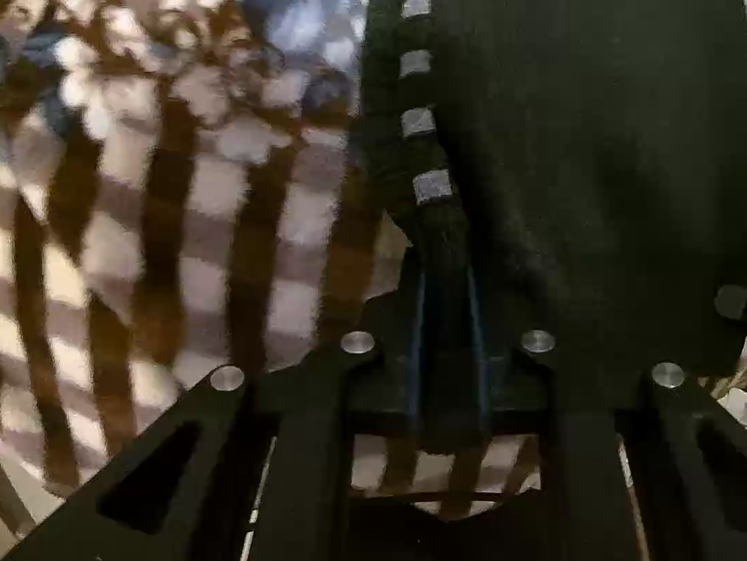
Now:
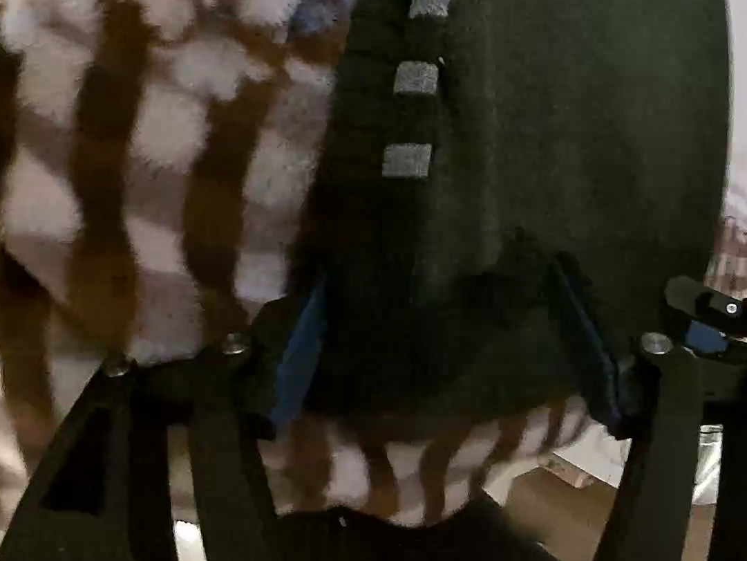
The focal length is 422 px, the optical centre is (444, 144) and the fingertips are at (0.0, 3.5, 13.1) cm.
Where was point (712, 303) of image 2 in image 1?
out of view
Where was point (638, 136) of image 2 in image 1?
[657, 148]
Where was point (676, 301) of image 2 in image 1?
[725, 310]
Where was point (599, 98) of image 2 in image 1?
[607, 117]
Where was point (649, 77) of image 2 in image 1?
[662, 88]
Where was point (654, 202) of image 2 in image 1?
[685, 211]
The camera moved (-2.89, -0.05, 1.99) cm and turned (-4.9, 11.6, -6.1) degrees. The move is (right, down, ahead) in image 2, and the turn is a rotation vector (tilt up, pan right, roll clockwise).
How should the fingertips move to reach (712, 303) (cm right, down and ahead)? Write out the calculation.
Same point in image 1: out of view, so can't triangulate
Estimated depth ≈ 15.7 cm
Right of the camera ≈ 12.4 cm
Down from the camera ≈ 7.4 cm
Offset = (right, down, depth) - fingertips = (12.4, 7.4, 15.7) - (0.0, 3.5, 13.1) = (12.4, 3.9, 2.6) cm
Between the fingers? no
